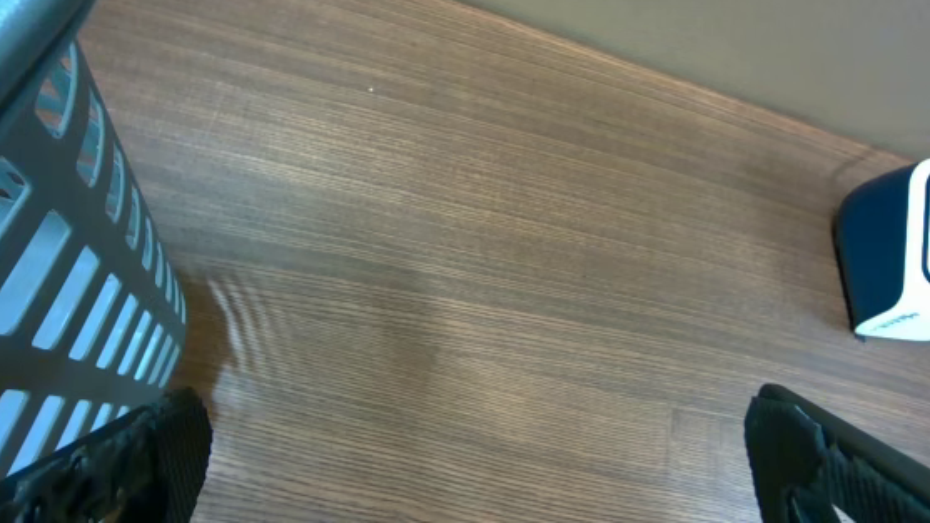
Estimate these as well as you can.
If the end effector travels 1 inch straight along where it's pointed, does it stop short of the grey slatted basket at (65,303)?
Yes
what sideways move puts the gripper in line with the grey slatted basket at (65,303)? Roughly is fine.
Left: 4 inches
